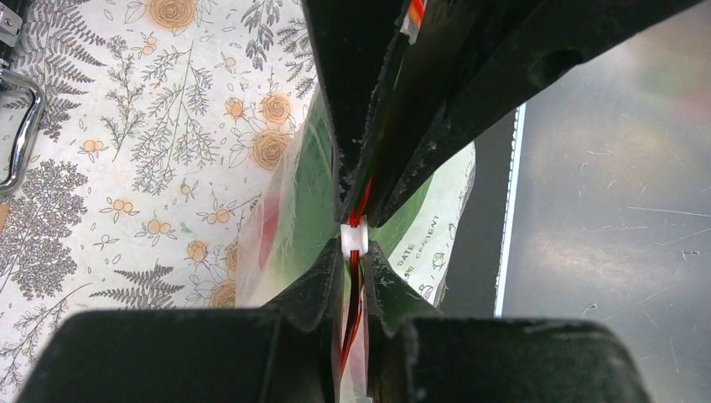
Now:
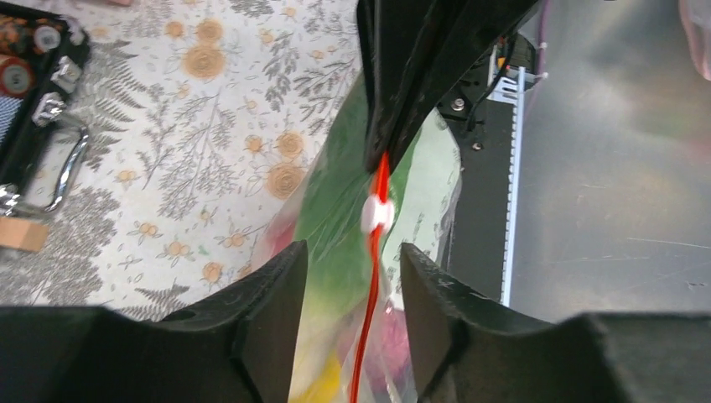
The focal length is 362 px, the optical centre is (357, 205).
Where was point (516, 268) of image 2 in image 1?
[514, 240]
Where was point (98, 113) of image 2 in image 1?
[50, 72]
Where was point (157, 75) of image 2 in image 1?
[117, 26]
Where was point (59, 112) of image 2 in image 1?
[2, 71]
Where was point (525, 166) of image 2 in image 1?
[529, 132]
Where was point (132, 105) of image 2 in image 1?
[91, 62]
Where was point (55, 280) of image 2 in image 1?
[24, 264]
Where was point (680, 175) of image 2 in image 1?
[686, 140]
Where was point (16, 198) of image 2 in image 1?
out of view
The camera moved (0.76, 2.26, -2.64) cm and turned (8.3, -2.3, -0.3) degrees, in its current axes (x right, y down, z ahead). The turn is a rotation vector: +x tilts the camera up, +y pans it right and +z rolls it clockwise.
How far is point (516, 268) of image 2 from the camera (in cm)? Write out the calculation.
Same point in image 1: (514, 240)
Lens distortion: small
With the camera's turn undone = (514, 240) rotated by (-8.3, 2.3, 0.3) degrees = (536, 296)
Disparity in y = 296 - 268 = 28 px
Pixels from centre = 296 - 205 = 91 px
Depth = (focal length * move down - pixels from centre * move ahead) / disparity = (362 * 2.26 - 91 * (-2.64)) / 28 = (818.12 - (-240.24)) / 28 = 1058.36 / 28 = 37.8 cm
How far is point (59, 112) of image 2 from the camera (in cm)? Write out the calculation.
Same point in image 1: (2, 71)
Lens distortion: small
With the camera's turn undone = (2, 71) rotated by (-8.3, 2.3, 0.3) degrees = (43, 130)
Disparity in y = 130 - 112 = 18 px
Pixels from centre = 130 - 205 = -75 px
Depth = (focal length * move down - pixels from centre * move ahead) / disparity = (362 * 2.26 - (-75) * (-2.64)) / 18 = (818.12 - 198) / 18 = 620.12 / 18 = 34.5 cm
